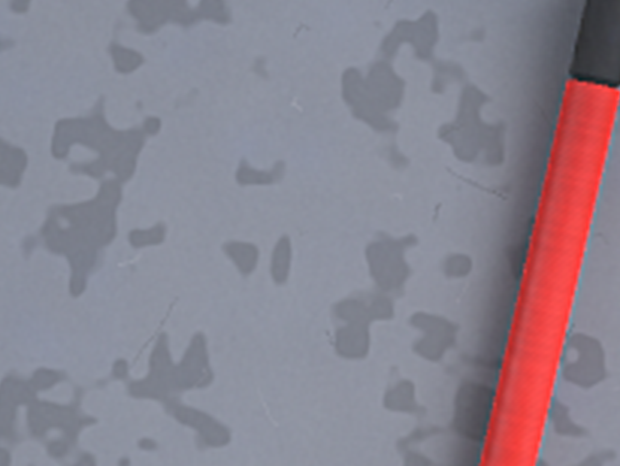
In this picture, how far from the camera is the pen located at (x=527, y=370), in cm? Somewhere near 19.1 cm.
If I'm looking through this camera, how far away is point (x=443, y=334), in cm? Maybe 19.7 cm.
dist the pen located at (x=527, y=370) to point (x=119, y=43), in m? Around 0.068 m.
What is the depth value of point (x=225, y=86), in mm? That's 195 mm.
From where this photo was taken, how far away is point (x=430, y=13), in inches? Approximately 7.7 in.
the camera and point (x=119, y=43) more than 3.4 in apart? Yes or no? Yes
